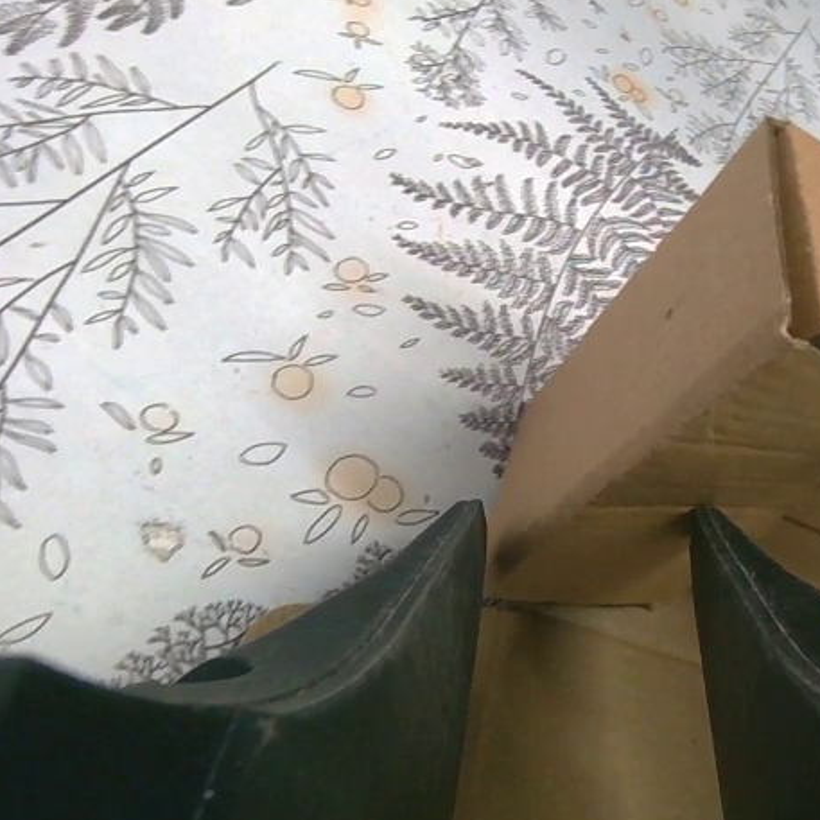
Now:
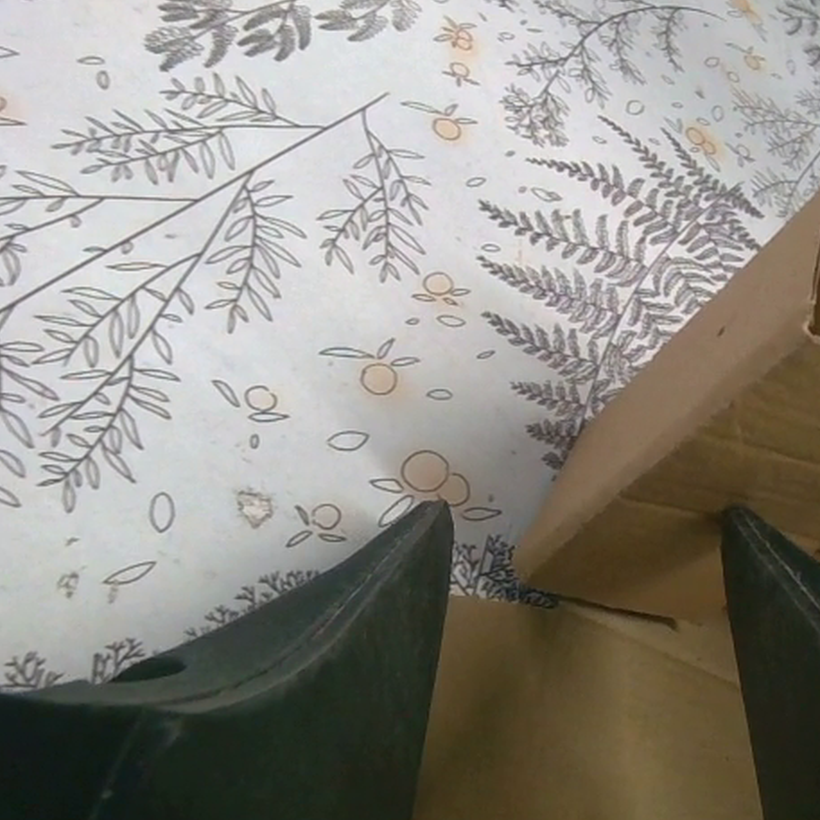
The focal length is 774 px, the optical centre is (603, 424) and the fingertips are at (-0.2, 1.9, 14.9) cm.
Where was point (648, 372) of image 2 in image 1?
[589, 347]
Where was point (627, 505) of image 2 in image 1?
[594, 511]
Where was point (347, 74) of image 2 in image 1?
[229, 44]
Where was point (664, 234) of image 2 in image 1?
[596, 192]
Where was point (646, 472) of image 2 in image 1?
[614, 481]
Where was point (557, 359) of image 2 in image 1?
[488, 340]
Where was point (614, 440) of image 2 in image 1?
[566, 434]
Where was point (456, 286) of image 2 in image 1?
[372, 270]
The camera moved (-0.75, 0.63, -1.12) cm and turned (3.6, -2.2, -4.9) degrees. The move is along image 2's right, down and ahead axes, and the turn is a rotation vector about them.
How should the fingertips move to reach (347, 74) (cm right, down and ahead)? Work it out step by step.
In image 1: (229, 44)
Lens distortion: small
Corrected for the turn = (229, 44) rotated by (-3.6, 2.2, 4.9) degrees = (305, 81)
Parallax in x = 305 - 347 = -42 px
Pixels from centre = 305 - 603 = -298 px
Depth = (focal length * move right - pixels from centre * move ahead) / parallax = (774 * (-0.75) - (-298) * (-1.12)) / (-42) = (-580.5 - 333.76) / (-42) = -914.26 / (-42) = 21.8 cm
Right of the camera ≈ -7.3 cm
Down from the camera ≈ -10.0 cm
Offset = (right, down, depth) - fingertips = (-7.3, -10.0, 21.8) - (-0.2, 1.9, 14.9) = (-7.1, -11.9, 6.9) cm
Between the fingers? no
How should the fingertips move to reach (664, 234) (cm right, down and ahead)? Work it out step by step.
In image 1: (596, 192)
Lens distortion: small
Corrected for the turn = (596, 192) rotated by (-3.6, 2.2, 4.9) degrees = (643, 245)
Parallax in x = 643 - 664 = -21 px
Pixels from centre = 643 - 603 = 40 px
Depth = (focal length * move right - pixels from centre * move ahead) / parallax = (774 * (-0.75) - 40 * (-1.12)) / (-21) = (-580.5 - (-44.8)) / (-21) = -535.7 / (-21) = 25.5 cm
Right of the camera = (x - centre x) * depth / focal length = (664 - 603) * 25.5 / 774 = 2.0 cm
Down from the camera = (y - centre y) * depth / focal length = (234 - 424) * 25.5 / 774 = -6.3 cm
Offset = (right, down, depth) - fingertips = (2.0, -6.3, 25.5) - (-0.2, 1.9, 14.9) = (2.2, -8.2, 10.6) cm
Between the fingers? no
